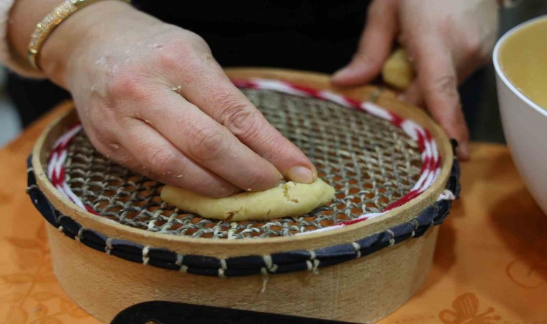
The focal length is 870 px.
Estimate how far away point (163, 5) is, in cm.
72.4
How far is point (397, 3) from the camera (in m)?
0.630
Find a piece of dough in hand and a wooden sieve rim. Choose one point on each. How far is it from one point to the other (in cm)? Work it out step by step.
Piece of dough in hand: at (253, 201), depth ≈ 48.7 cm
Wooden sieve rim: at (277, 241), depth ≈ 44.1 cm
Offset in the image plane ≈ 2.2 cm
Depth offset = 48.7 − 44.1 = 4.6 cm
Distance = √(offset in the image plane² + depth offset²) = √(2.2² + 4.6²) = 5.1 cm
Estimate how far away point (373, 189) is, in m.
0.523
